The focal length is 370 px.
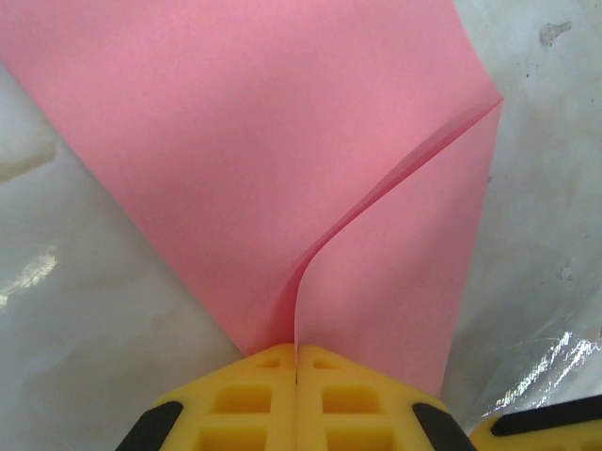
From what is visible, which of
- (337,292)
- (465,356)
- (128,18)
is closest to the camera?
(128,18)

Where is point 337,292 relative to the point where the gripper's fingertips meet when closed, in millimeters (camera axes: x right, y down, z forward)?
(10, -18, 2)

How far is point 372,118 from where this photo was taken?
92 mm

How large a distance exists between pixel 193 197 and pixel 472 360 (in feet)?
0.331

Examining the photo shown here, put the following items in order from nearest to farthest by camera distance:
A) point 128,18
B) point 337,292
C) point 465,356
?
1. point 128,18
2. point 337,292
3. point 465,356

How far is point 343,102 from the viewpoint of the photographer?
0.089m

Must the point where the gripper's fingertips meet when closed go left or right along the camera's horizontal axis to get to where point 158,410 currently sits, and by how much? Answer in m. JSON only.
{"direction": "left", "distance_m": 0.023}

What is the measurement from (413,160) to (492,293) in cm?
5.4

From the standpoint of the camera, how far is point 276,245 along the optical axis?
0.088 m

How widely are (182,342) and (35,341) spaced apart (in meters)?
0.029

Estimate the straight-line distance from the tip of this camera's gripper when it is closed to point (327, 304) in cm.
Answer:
1.7

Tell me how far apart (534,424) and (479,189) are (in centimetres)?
6.2

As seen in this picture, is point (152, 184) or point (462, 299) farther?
point (462, 299)

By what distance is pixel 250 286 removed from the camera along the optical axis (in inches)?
3.43

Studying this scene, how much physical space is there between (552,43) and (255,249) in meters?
0.109

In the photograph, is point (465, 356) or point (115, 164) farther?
point (465, 356)

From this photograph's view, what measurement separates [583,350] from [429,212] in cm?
9.6

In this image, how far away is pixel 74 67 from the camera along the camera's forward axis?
6.9cm

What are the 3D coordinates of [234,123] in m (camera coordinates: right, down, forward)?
(-0.013, -0.023, 0.080)

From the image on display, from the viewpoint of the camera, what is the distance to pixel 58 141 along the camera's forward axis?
0.069 metres

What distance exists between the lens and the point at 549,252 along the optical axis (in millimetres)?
124

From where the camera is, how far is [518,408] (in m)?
0.131

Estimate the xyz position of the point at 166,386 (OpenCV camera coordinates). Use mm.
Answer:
(-29, 36, 84)

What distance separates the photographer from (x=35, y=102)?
0.220 ft

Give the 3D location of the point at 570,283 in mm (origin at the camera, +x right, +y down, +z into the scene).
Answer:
(99, 20, 131)

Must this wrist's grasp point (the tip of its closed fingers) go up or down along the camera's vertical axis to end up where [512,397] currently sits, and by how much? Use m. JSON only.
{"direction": "down", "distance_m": 0.025}

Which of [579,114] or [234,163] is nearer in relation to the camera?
[234,163]
